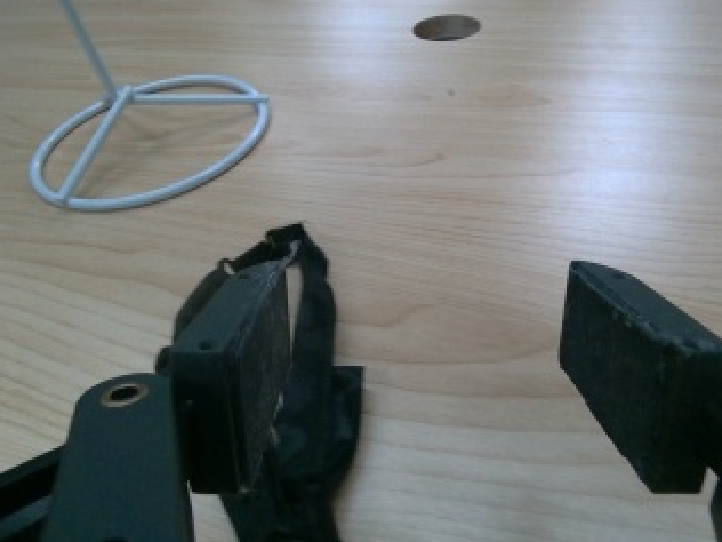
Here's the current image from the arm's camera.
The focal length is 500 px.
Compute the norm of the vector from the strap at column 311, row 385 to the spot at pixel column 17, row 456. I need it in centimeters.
10.2

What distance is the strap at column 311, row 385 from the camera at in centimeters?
15.0

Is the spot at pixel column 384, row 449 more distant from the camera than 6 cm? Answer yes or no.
yes

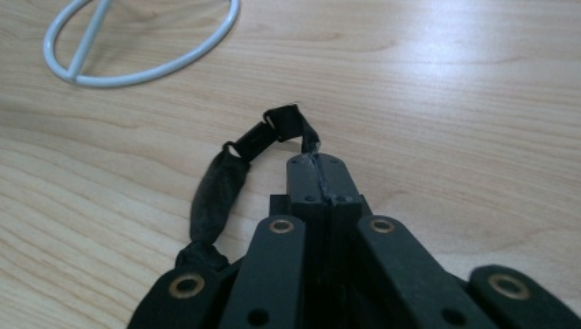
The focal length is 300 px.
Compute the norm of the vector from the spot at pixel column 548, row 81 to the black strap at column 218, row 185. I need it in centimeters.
16.6

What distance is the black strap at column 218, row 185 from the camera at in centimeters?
12.0

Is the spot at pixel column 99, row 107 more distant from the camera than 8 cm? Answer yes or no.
yes

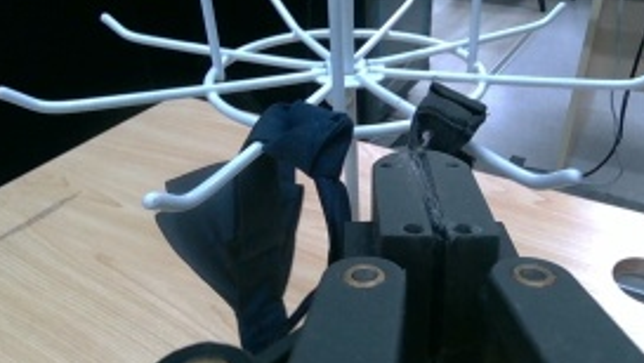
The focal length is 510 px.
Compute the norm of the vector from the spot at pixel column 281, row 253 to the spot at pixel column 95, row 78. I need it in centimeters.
118.5

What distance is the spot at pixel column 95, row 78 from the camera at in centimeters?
122.2

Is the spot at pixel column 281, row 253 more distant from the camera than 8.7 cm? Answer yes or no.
yes

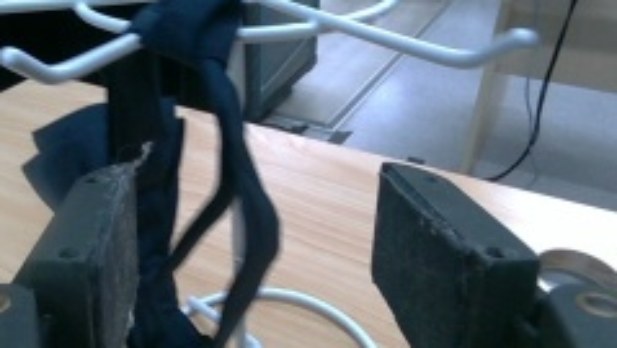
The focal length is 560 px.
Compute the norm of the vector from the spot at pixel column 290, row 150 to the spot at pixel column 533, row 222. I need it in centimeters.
19.0

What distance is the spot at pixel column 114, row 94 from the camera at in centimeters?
13.1

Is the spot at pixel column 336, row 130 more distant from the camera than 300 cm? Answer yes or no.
no

